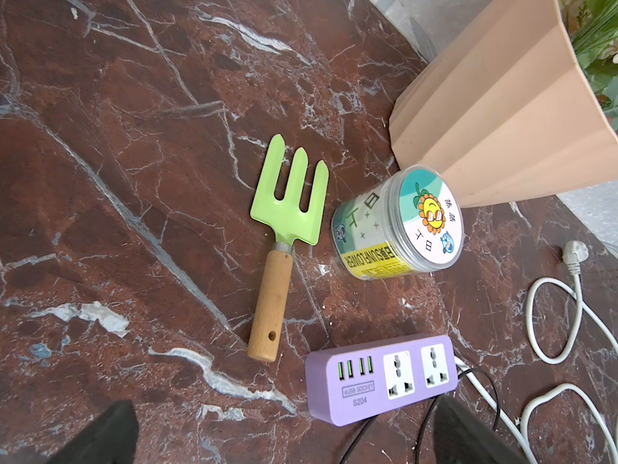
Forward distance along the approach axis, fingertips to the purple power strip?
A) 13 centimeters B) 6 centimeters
A
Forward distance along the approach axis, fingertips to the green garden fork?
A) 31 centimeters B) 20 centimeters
B
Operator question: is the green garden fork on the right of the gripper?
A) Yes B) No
A
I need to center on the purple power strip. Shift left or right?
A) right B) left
A
